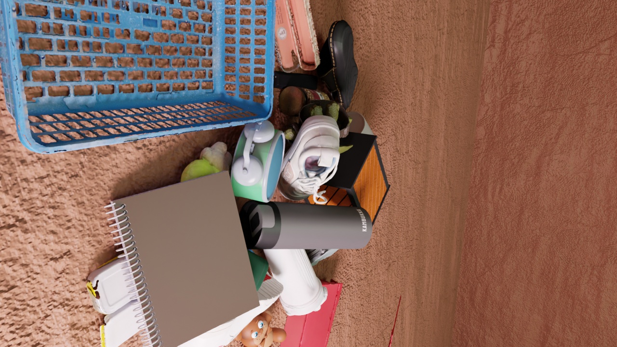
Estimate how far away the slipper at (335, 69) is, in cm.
91.9
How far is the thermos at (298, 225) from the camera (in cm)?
80.1
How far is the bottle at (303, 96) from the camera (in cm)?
85.8
